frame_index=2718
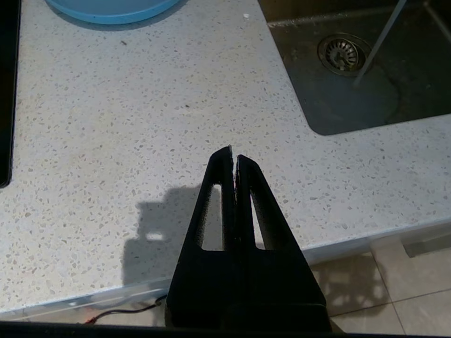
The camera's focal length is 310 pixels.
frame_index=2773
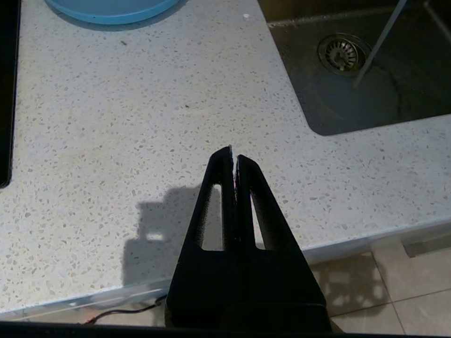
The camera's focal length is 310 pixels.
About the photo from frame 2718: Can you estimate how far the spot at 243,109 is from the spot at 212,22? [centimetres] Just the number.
12.9
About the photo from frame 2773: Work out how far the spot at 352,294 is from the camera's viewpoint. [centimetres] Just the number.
108.2
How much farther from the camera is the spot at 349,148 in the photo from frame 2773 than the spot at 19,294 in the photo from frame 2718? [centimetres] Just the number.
8.1
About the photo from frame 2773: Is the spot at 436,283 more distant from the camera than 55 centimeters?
Yep.
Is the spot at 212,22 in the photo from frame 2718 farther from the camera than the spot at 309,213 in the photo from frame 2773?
Yep.
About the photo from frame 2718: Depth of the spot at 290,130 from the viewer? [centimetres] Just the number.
31.2
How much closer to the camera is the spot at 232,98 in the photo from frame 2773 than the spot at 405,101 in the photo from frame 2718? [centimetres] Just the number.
31.6
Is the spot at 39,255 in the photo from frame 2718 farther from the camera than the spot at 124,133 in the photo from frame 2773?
Nope.
